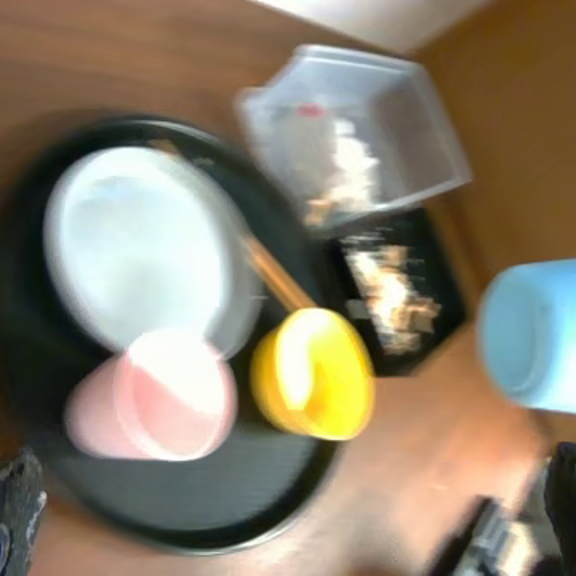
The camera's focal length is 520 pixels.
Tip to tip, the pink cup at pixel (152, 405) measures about 3.9 inches.
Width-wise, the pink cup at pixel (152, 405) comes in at 2.7 inches.
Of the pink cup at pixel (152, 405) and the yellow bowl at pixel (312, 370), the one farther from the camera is the yellow bowl.
